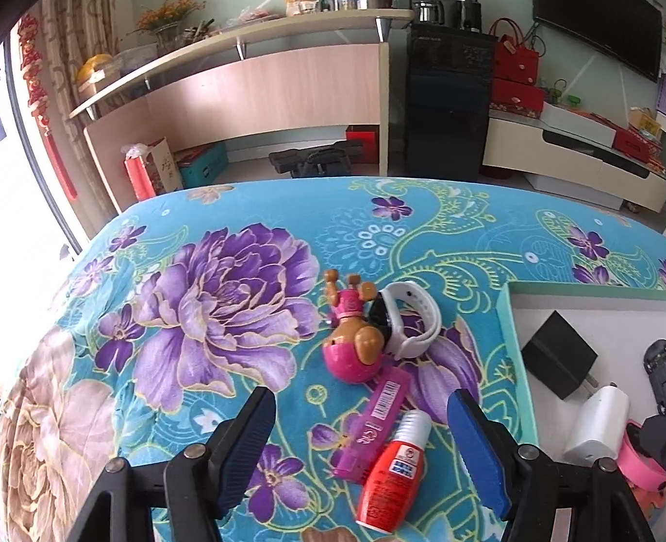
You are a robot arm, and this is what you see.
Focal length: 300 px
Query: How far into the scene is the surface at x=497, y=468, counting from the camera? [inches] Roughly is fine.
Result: It's about 2 in away.
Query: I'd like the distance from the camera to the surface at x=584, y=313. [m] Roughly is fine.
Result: Maybe 0.20 m.
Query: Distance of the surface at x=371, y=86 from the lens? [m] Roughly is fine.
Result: Maybe 1.12 m.
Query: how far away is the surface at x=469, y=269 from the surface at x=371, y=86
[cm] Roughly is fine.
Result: It's about 119 cm.
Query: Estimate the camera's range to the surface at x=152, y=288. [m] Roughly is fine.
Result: Looks like 0.27 m.
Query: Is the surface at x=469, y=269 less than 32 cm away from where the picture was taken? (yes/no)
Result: yes
